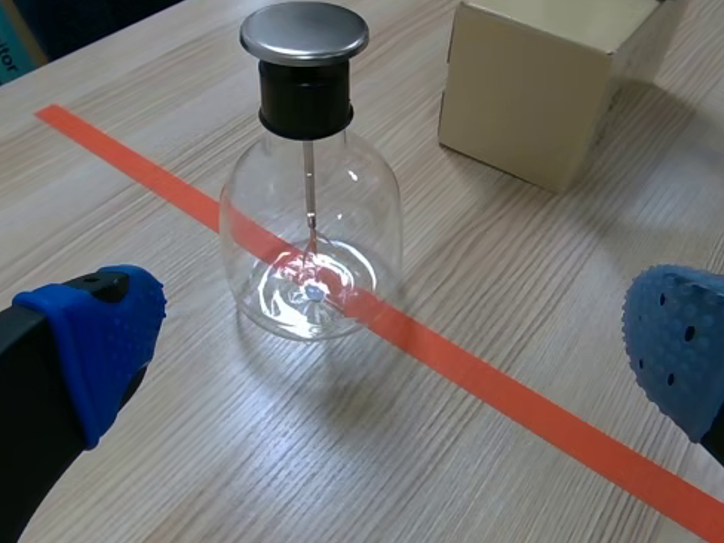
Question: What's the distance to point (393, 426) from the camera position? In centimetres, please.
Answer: about 28.0 centimetres

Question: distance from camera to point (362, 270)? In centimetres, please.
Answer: about 28.0 centimetres

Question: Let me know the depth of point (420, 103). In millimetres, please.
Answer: about 458 millimetres

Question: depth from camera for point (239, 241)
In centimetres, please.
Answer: about 27.0 centimetres

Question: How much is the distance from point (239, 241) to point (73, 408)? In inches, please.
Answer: about 7.3 inches

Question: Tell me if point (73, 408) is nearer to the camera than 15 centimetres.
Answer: yes

